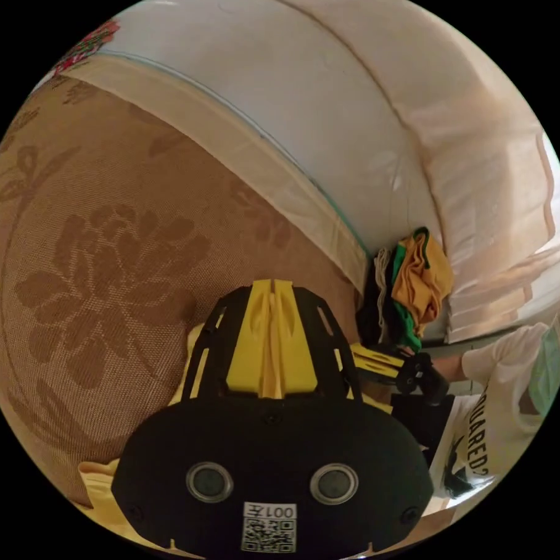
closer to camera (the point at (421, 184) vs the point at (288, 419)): The point at (288, 419).
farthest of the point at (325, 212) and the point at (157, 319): The point at (325, 212).
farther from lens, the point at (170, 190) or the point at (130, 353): The point at (170, 190).
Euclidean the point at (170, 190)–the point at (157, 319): 16.7cm.
